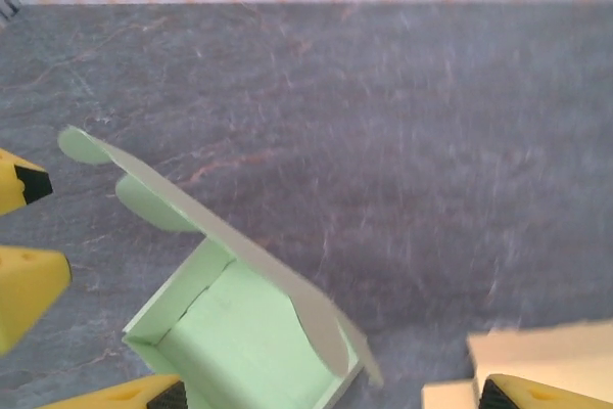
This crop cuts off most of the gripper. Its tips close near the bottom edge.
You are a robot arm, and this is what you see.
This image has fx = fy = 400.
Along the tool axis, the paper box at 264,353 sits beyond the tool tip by 0.171 m.
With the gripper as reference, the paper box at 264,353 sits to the left.
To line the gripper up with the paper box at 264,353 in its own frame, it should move 0.052 m left and 0.139 m down.
